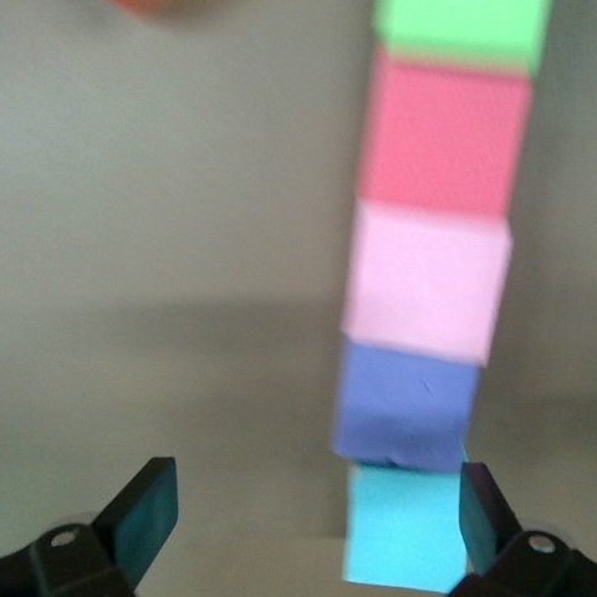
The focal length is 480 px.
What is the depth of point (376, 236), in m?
0.185
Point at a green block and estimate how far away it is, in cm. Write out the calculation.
Location: (496, 34)
Edges: (381, 36), (542, 36)
Size in the image = 542 - 381 = 161 px
Physical size: about 5.5 cm
Distance from the camera = focal length * physical size / size in the image = 480 * 5.5 / 161 = 16.4 cm
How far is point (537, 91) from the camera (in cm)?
24.3
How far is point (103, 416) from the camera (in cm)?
31.0
